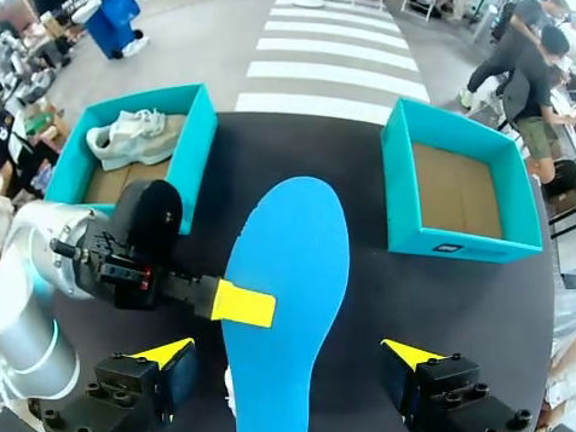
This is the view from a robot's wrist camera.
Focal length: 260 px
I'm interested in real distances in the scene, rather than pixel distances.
Question: Measure the spot at column 343, row 386 to the spot at column 361, row 237, straight line. Reply in plain English.
Answer: Estimated: 29.8 cm.

Question: How far away from the viewer does the insole @ column 289, row 317 sit? Reply in plain English.
Answer: 16.3 cm from the camera.

Question: Given the spot at column 180, row 119 and the spot at column 343, row 386, return the one closer to the camera. Reply in plain English.
Answer: The spot at column 343, row 386 is in front.

Question: Depth of the spot at column 361, row 237 minus depth of the spot at column 268, row 258? Reply in plain English.
Answer: by 31.9 cm

Question: Measure how much further back the spot at column 237, row 96 is relative to the spot at column 427, row 225. Reply in plain English.
Answer: It's 118.0 cm deeper.

Question: I'd like to know the distance between the spot at column 427, row 225 and the spot at column 237, row 96. Reply in plain English.
Answer: Roughly 162.2 cm in a straight line.

Question: Checking: how far is the spot at column 332, row 240 from my camera right now? Reply in plain English.
Answer: The depth is 18.5 cm.

